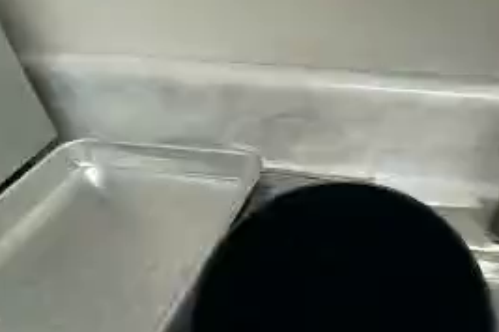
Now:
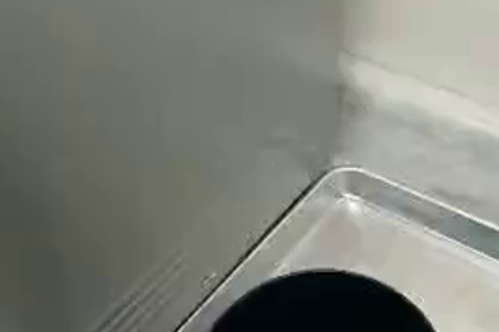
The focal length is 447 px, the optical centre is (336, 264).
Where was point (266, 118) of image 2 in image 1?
out of view
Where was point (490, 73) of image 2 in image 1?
[147, 31]
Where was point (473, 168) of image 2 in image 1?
[170, 111]
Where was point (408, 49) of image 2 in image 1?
[86, 31]
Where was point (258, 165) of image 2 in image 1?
out of view
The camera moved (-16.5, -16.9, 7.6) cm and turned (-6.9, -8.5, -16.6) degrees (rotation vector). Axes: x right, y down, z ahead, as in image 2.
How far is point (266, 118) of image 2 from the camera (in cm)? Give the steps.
Match in image 1: out of view, so can't triangulate
Depth by eye: about 28.7 cm
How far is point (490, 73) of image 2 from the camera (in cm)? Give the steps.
Match in image 1: (147, 31)
Lens distortion: small
Corrected for the turn = (147, 31) rotated by (6.9, 8.5, 16.6) degrees = (292, -68)
Shift in x = 292 - 490 = -198 px
Pixels from centre = 292 - 336 = -44 px
Depth = (focal length * move right - pixels from centre * move ahead) / shift = (447 * (-16.5) - (-44) * 7.6) / (-198) = (-7375.5 - (-334.4)) / (-198) = -7041.1 / (-198) = 35.6 cm
